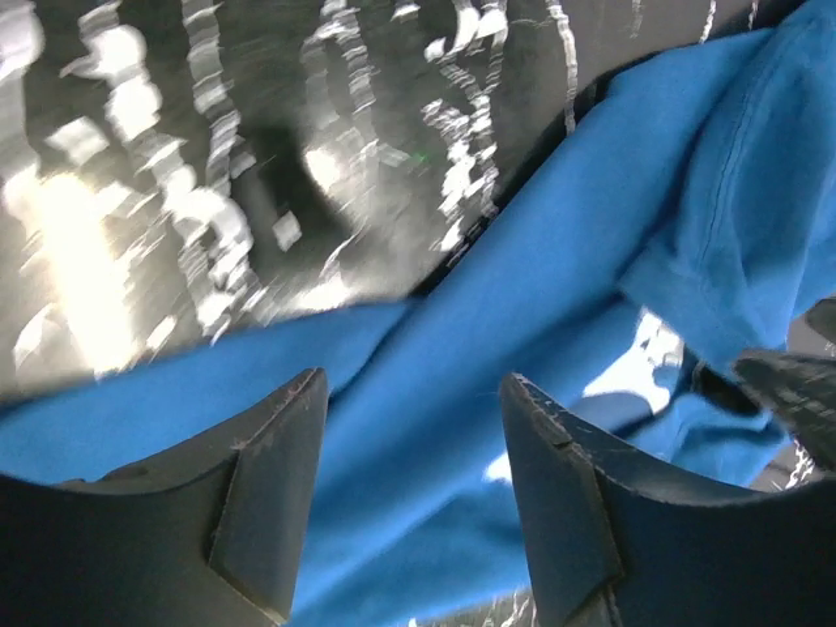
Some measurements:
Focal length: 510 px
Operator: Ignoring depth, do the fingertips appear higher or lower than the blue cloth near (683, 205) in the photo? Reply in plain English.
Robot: The fingertips are lower in the photo.
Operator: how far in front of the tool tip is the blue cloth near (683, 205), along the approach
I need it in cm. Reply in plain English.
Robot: The forward distance from the fingertips along the tool axis to the blue cloth is 9.3 centimeters.
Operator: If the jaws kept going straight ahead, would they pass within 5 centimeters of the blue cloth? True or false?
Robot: False.
